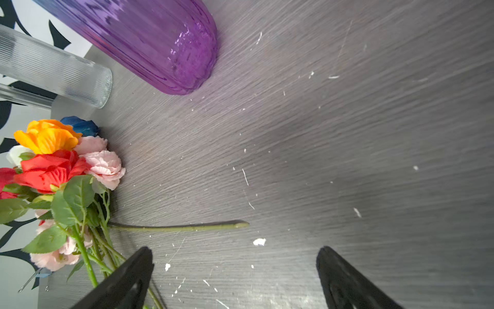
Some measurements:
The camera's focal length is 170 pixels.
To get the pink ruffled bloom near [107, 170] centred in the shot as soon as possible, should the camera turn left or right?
left
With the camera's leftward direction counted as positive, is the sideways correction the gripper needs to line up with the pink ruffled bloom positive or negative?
positive
